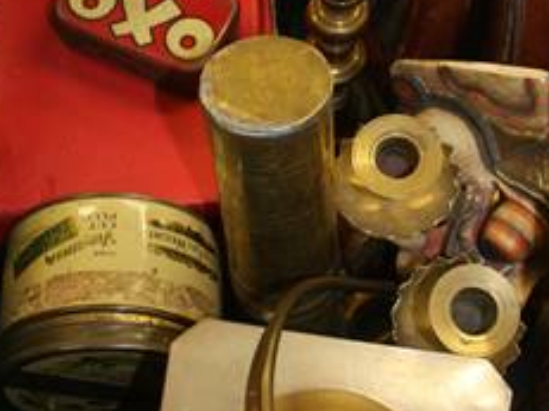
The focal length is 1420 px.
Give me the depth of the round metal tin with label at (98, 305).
61.6 cm
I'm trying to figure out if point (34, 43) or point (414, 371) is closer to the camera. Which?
Point (414, 371)
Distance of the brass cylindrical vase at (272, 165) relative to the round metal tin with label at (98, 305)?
11.0 cm
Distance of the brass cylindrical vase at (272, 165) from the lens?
57.1 cm
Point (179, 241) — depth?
64.7 cm
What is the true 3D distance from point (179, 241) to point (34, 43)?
13.4 cm
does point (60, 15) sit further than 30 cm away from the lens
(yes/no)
Yes
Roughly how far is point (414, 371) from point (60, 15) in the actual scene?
24.8 cm
